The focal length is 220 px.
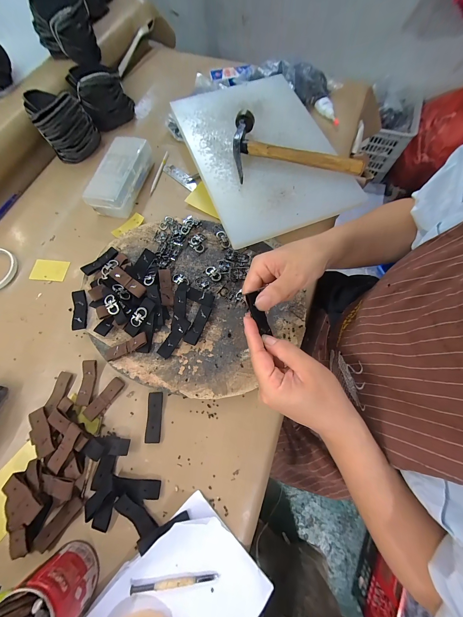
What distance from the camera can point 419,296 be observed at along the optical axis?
0.21m

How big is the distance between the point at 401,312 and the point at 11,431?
527 millimetres

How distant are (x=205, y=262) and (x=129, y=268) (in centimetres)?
12.4

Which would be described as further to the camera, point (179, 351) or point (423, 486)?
point (179, 351)

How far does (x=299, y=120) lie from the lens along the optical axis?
47.3 cm

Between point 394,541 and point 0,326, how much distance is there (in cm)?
59.1

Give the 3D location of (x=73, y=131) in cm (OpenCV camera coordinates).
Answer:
(-32.4, -36.5, 45.9)

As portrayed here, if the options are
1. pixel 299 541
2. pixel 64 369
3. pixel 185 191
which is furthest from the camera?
pixel 299 541

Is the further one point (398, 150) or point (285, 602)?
point (398, 150)

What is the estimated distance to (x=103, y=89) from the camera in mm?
495

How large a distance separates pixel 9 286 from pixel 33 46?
58.9 centimetres

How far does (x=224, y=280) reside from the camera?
36.4 centimetres

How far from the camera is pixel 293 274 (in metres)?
0.23

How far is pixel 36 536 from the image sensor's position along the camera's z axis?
268 mm

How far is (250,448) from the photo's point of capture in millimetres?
298

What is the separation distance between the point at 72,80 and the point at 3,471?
76.9 centimetres

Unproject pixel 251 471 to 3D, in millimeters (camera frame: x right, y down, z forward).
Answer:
(26, 210, 289)

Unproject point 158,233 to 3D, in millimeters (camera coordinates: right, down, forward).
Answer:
(-131, -136, 402)

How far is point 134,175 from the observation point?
0.43m

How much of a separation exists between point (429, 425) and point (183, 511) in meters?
0.28

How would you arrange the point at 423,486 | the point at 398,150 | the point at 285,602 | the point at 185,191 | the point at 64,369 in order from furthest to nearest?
the point at 398,150
the point at 285,602
the point at 185,191
the point at 64,369
the point at 423,486

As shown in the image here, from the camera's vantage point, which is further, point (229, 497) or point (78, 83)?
point (78, 83)

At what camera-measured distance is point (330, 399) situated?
198 millimetres
